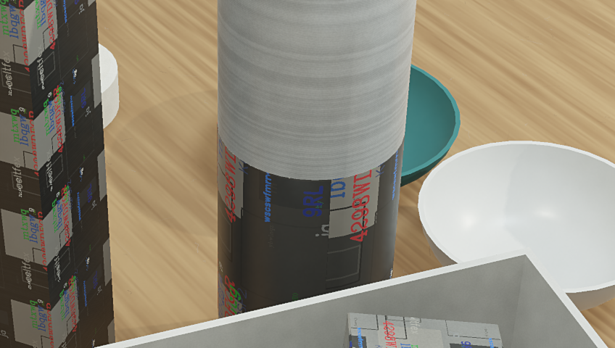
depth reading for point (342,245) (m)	0.701
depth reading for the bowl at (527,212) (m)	0.899
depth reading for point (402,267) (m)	0.869
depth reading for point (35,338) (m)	0.710
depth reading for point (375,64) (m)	0.648
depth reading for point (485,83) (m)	1.029
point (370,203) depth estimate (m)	0.695
